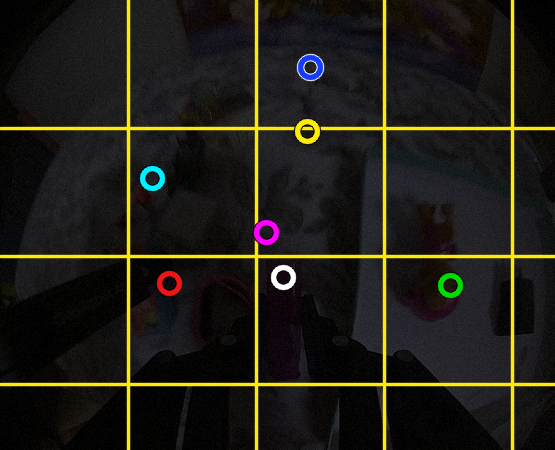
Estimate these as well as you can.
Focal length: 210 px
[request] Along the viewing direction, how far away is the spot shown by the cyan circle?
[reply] 17.5 centimetres
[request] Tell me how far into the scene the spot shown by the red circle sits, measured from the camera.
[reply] 15.2 centimetres
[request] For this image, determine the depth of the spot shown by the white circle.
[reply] 11.5 centimetres
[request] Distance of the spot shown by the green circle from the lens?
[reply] 8.9 centimetres
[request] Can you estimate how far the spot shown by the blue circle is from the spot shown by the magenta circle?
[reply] 25.4 centimetres
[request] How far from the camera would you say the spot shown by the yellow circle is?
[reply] 18.2 centimetres
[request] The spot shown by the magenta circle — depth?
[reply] 15.9 centimetres
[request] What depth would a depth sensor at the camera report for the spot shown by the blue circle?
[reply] 22.2 centimetres
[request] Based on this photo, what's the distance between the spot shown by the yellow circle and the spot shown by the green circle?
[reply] 17.4 centimetres
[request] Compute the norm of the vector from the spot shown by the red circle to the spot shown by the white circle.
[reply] 9.9 centimetres
